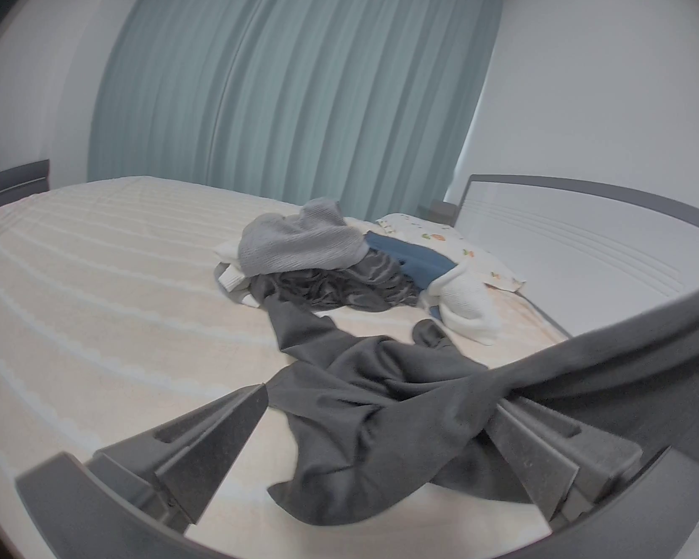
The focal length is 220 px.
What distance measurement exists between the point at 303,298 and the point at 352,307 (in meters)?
0.09

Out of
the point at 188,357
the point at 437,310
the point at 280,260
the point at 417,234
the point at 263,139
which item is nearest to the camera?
the point at 188,357

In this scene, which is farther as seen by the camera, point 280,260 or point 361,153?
point 361,153

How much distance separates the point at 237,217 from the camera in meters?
0.65

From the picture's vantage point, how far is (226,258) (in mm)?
281

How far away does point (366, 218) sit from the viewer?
1541mm

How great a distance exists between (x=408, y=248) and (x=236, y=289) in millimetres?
299

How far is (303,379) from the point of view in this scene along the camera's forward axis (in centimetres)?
17.8

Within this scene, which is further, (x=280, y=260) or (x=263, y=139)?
(x=263, y=139)

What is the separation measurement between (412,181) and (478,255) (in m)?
1.00

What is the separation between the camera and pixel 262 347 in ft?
0.75

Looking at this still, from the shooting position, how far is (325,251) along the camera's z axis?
11.47 inches

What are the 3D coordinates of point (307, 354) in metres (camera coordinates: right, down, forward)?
(-0.041, 0.072, 0.204)

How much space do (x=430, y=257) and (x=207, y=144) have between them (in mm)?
1729

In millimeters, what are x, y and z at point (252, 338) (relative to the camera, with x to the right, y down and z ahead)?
(-112, 67, 235)

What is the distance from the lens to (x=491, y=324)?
32.2 centimetres

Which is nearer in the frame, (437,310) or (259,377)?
(259,377)

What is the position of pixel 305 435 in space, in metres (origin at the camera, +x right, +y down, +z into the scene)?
(-0.035, 0.118, 0.143)

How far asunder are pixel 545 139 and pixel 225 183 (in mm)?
1866

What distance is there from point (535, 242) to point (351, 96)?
1.36m

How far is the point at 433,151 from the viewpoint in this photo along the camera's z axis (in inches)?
52.41

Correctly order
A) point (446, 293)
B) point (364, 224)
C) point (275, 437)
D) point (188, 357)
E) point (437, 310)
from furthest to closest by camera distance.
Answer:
point (364, 224) → point (437, 310) → point (446, 293) → point (188, 357) → point (275, 437)

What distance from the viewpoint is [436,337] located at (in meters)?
0.29
